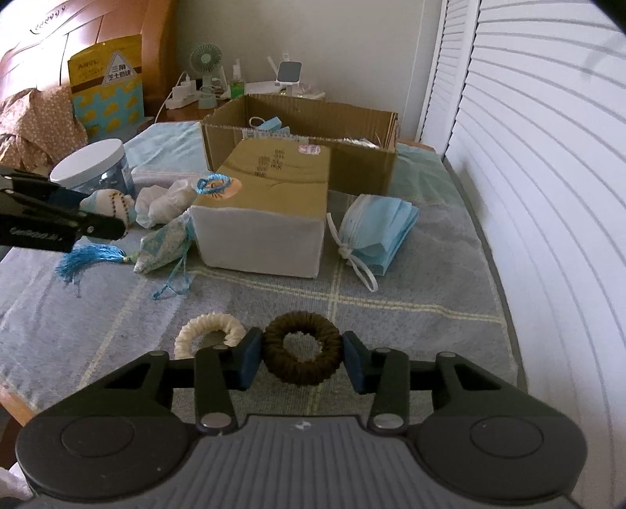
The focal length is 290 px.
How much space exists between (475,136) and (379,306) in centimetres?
32.5

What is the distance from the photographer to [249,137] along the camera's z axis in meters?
0.293

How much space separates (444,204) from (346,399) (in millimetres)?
255

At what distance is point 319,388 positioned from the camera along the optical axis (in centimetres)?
16.7

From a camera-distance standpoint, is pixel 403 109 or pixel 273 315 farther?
pixel 403 109

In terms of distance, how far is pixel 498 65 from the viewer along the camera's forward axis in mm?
247

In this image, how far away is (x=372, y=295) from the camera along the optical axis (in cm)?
21.9

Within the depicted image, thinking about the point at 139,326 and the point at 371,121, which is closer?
the point at 139,326

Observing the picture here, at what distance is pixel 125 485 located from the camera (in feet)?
0.108

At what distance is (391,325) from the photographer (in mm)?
200

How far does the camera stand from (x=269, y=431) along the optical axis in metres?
0.053

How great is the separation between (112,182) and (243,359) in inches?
10.93

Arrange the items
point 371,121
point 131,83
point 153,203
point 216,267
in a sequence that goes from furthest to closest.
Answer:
point 131,83 → point 371,121 → point 153,203 → point 216,267

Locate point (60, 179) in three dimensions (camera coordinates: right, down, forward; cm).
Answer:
(-25.2, -9.5, 21.7)

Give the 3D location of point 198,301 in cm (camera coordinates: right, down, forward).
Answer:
(-7.7, 2.3, 20.6)

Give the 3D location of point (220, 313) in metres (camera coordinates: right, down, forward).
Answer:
(-0.054, 0.028, 0.186)

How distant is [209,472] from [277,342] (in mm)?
94

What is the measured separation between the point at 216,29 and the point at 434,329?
1120 millimetres

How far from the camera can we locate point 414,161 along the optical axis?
0.400 meters

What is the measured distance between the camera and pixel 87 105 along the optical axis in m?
0.602

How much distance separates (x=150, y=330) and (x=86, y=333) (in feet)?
0.195

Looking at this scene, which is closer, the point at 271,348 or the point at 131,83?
the point at 271,348

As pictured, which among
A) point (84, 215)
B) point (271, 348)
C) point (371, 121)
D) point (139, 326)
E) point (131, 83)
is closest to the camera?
point (271, 348)
